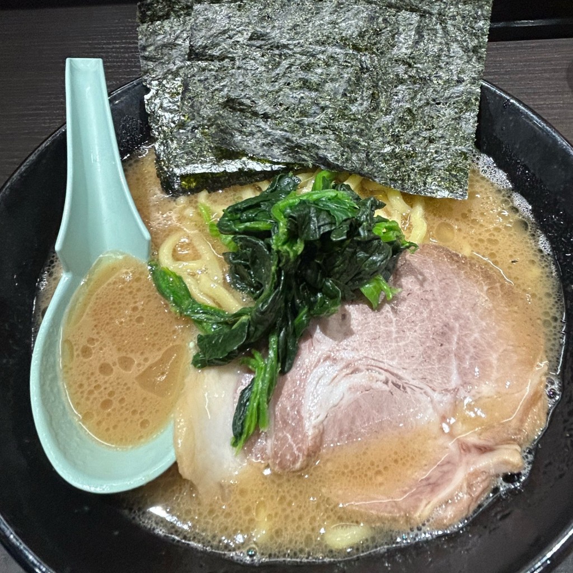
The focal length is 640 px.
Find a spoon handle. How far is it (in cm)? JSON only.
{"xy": [95, 176], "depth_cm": 23.3}
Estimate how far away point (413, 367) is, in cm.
20.6
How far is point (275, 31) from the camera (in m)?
0.229
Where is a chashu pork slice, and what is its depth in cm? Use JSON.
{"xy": [394, 394], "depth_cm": 20.3}
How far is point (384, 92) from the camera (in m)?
0.229
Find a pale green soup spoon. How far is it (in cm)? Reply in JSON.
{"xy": [78, 254], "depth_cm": 22.3}
